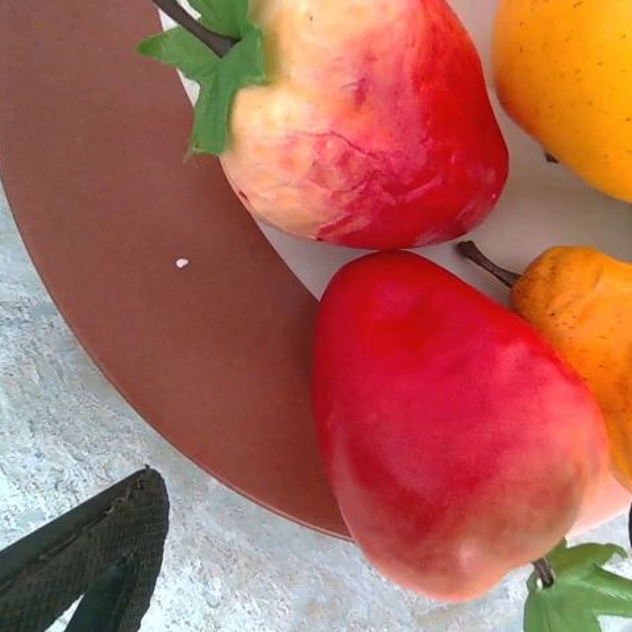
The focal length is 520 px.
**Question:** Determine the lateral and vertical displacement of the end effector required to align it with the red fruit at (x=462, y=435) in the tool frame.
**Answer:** right 1.2 cm; up 1.0 cm

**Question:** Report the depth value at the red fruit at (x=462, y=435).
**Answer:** about 9.5 cm

